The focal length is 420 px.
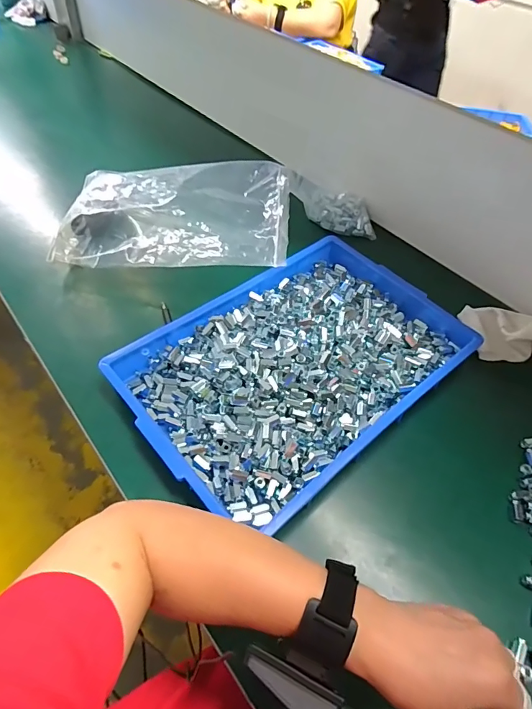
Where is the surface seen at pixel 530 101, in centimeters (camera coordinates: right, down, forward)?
(142.7, -136.5, 224.7)

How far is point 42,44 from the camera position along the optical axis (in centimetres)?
158.4

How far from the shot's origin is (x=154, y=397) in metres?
0.519

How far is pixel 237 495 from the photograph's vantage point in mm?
447

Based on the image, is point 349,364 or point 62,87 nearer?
point 349,364

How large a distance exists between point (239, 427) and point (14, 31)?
6.189 feet

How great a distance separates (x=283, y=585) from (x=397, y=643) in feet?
0.271

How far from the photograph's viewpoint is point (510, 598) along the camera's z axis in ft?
1.343

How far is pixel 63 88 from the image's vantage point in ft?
4.942

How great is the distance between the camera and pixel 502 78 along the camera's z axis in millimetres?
2241

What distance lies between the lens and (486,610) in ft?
1.316

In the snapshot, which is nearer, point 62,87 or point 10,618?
point 10,618

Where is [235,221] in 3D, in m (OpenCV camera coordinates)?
(-0.048, -0.206, 0.647)

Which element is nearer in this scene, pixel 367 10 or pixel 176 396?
pixel 176 396

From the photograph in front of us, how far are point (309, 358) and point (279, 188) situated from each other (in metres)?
0.303

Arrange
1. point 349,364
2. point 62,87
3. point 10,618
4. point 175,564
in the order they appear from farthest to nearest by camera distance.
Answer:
point 62,87, point 349,364, point 175,564, point 10,618

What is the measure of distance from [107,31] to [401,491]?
1.595 meters

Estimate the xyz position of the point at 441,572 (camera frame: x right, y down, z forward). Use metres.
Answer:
(0.179, 0.223, 0.425)

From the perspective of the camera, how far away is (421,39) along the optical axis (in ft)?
5.620

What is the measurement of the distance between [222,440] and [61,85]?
65.16 inches

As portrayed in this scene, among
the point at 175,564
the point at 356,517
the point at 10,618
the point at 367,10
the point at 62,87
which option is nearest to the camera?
the point at 10,618

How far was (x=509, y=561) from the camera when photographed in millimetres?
431

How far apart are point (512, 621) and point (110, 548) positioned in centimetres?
38.4
